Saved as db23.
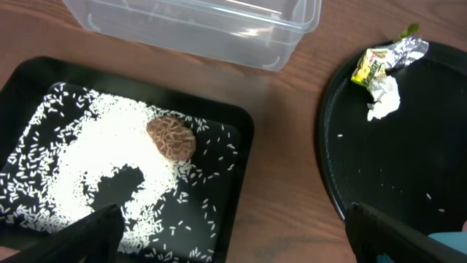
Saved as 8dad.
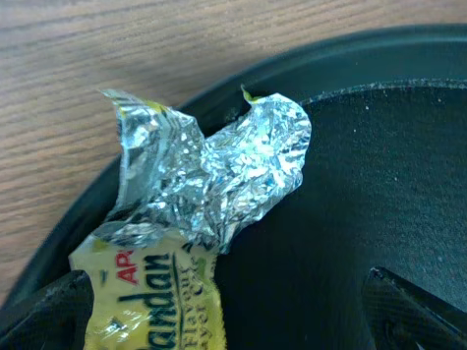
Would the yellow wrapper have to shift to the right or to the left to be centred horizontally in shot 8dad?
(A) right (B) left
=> A
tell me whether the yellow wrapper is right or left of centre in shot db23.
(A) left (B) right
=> B
